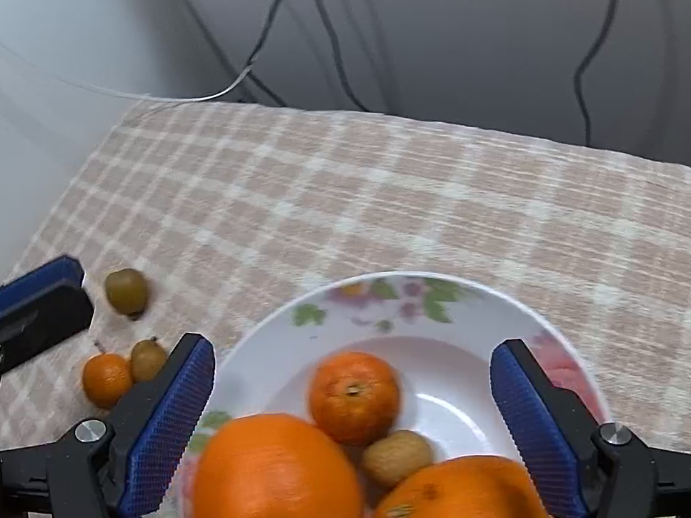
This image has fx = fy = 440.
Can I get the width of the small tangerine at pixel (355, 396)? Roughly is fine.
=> 4 cm
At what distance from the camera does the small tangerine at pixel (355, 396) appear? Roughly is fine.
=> 16 cm
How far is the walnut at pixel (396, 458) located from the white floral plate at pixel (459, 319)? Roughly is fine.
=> 6 cm
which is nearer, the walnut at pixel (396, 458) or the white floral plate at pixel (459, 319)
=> the walnut
